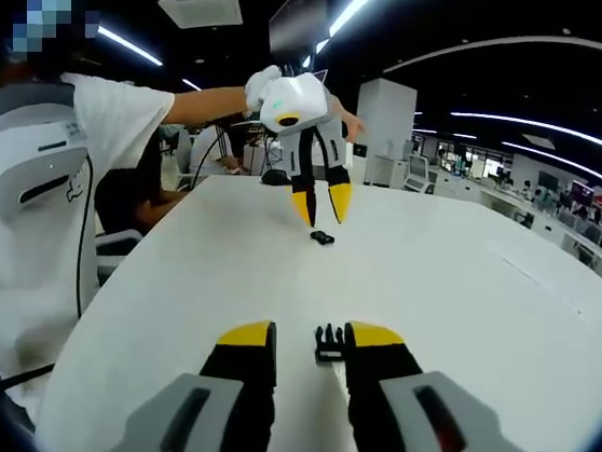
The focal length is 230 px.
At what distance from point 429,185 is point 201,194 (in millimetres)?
3228

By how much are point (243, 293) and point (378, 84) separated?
5.313m

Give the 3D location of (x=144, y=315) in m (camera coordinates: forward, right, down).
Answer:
(0.133, -0.121, 0.068)

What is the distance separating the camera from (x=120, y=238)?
534 millimetres

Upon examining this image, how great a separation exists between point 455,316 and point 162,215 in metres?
0.849

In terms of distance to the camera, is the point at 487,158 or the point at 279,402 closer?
the point at 279,402

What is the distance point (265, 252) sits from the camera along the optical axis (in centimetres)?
25.3

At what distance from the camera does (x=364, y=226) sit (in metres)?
0.372

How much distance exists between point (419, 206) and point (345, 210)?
0.411 meters

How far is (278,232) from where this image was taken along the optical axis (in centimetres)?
30.7

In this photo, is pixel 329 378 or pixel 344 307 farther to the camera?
pixel 344 307

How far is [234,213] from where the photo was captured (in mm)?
356

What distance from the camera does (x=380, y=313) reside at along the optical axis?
176mm

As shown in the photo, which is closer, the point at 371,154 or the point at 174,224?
the point at 174,224

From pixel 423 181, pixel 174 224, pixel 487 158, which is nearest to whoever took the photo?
pixel 174 224

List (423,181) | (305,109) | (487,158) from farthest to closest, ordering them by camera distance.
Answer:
(487,158), (423,181), (305,109)

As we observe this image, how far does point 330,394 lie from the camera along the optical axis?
10.4 centimetres

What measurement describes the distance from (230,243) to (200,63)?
18.605 ft

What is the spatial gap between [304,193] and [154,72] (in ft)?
19.908

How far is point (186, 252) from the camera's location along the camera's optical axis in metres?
0.227

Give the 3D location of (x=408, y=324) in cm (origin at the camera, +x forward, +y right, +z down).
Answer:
(16.2, 8.9, 8.3)

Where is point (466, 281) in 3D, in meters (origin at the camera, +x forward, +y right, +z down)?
(0.229, 0.212, 0.071)

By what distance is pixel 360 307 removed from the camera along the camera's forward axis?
0.594ft
